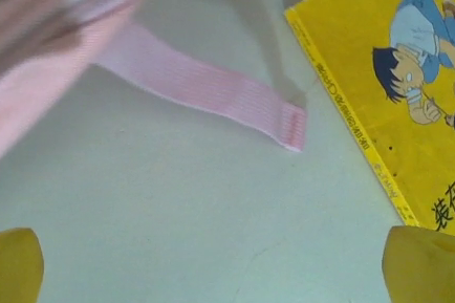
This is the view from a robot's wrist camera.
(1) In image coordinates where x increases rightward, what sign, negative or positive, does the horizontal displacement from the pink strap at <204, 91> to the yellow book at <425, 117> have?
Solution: positive
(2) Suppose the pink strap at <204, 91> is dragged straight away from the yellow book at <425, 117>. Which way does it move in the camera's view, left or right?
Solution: left
